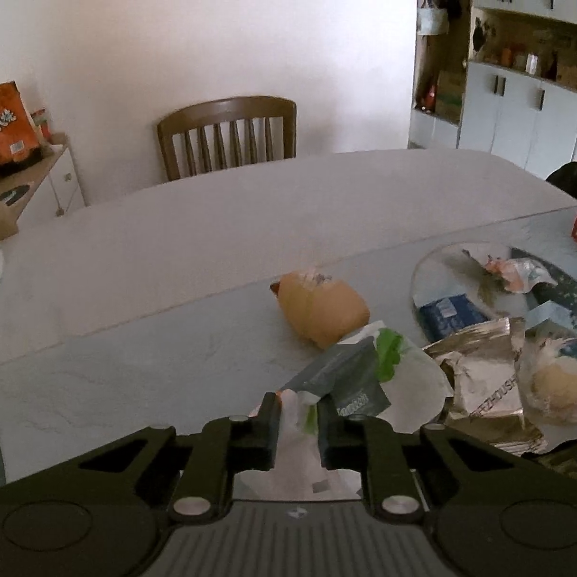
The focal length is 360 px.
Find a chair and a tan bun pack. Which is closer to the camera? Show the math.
Chair: pixel (228, 138), depth ~ 107.9 cm
Tan bun pack: pixel (324, 309), depth ~ 23.9 cm
Comparison: 23.9 < 107.9
Closer to the camera: tan bun pack
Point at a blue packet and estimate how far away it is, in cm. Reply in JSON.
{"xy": [452, 311], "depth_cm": 27.2}
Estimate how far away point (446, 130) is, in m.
2.470
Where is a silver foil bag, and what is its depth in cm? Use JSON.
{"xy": [485, 375], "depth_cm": 19.0}
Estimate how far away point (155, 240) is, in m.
0.390
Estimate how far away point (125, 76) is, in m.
0.798
